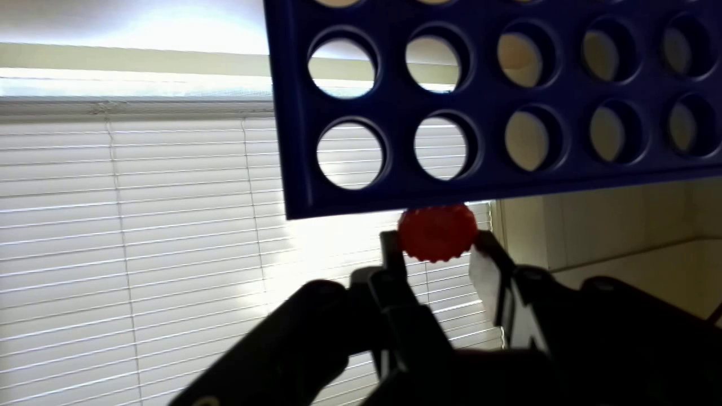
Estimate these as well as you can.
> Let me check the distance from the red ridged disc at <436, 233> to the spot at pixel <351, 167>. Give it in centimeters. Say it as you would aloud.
sixty-three centimetres
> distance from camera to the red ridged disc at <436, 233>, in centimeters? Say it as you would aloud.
sixteen centimetres
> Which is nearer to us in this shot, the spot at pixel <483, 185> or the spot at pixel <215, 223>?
the spot at pixel <483, 185>
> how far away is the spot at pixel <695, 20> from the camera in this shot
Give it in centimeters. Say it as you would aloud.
seventeen centimetres
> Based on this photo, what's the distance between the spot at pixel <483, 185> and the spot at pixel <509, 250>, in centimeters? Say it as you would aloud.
seventy-six centimetres
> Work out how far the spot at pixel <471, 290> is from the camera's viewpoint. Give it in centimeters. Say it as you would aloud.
eighty-eight centimetres
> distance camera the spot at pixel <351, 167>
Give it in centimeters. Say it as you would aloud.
seventy-eight centimetres
